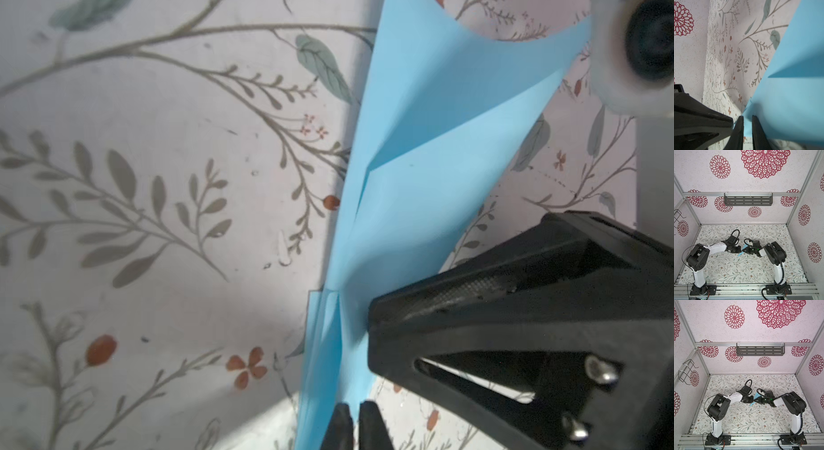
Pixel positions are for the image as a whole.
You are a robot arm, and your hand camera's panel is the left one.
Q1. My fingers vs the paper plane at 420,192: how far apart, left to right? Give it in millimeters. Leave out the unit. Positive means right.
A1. 24

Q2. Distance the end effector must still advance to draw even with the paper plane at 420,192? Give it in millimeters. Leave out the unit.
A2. 49

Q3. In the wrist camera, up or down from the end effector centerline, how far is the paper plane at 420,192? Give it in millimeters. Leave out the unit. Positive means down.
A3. -55

